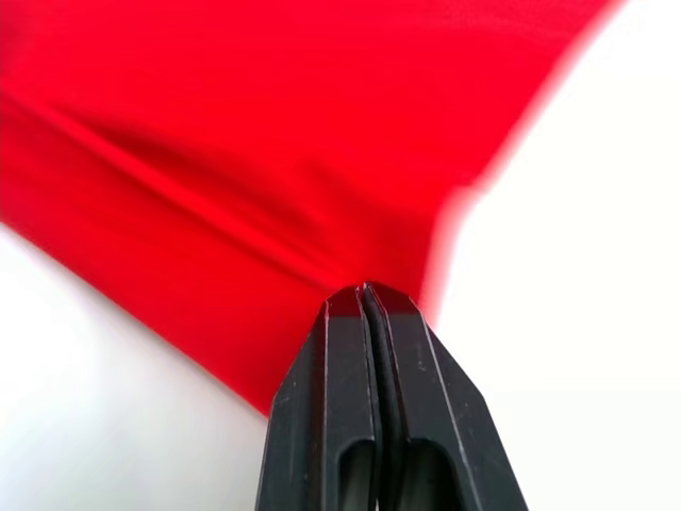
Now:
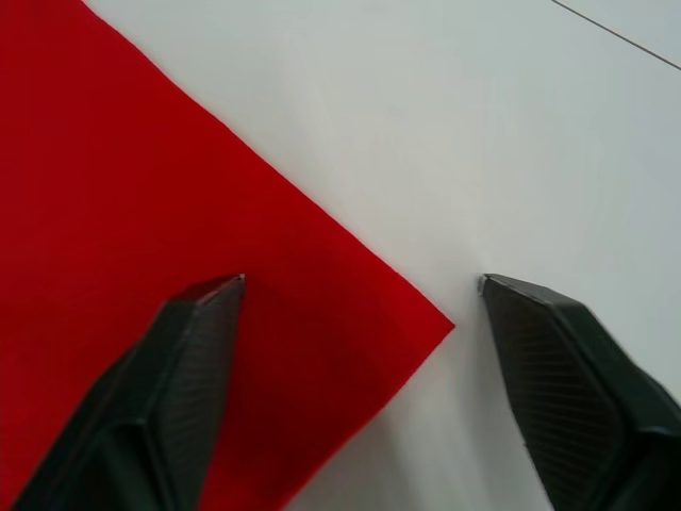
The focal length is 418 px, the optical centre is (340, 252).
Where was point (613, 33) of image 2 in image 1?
out of view
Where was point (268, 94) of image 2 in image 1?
out of view
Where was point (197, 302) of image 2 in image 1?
on the gripper
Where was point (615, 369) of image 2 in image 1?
on the gripper
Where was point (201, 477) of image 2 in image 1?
on the gripper
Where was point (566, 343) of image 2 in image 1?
on the gripper
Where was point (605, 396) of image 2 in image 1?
on the gripper
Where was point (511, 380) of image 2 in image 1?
on the gripper
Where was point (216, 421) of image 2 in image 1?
on the gripper
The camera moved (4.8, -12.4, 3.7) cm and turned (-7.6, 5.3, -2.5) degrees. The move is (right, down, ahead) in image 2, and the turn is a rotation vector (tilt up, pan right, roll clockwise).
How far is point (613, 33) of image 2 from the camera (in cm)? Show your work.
Same point in image 1: out of view, so can't triangulate
Estimated depth ≈ 13.4 cm
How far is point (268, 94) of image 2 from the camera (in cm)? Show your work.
Same point in image 1: out of view, so can't triangulate
Estimated depth ≈ 12.2 cm
